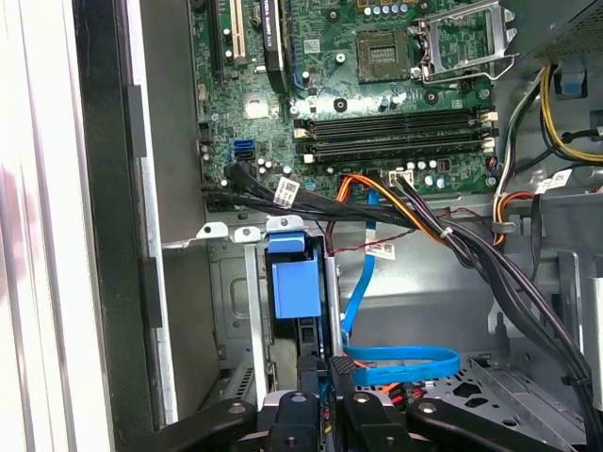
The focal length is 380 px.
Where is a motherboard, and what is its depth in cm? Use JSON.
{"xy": [313, 94], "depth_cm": 31.1}
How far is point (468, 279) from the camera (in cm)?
32.8
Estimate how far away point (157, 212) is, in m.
0.166
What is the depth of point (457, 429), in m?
0.098
